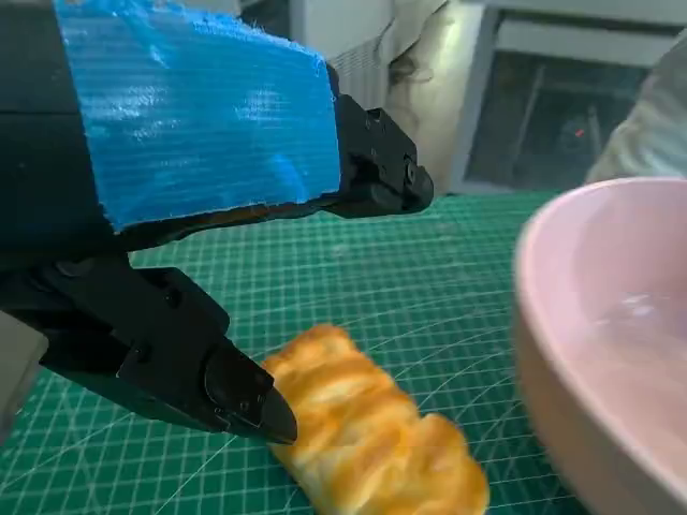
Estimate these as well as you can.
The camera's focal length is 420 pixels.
I'd like the distance from the camera to the bread near (370, 435).
16.1 centimetres.
Which is further off, the spot at pixel (332, 474) or the spot at pixel (501, 264)?
The spot at pixel (501, 264).
Am I right that the spot at pixel (367, 442) is closer to the camera than the spot at pixel (497, 221), or not? Write 1 for yes and 0 for no.
1
Depth reading at the spot at pixel (71, 458)?
19.3 centimetres.
Depth to the spot at pixel (316, 386), please.
17.5 centimetres.
Would you say the spot at pixel (310, 295) sits under 60 centimetres away from the camera? Write 1 for yes and 0 for no.
1
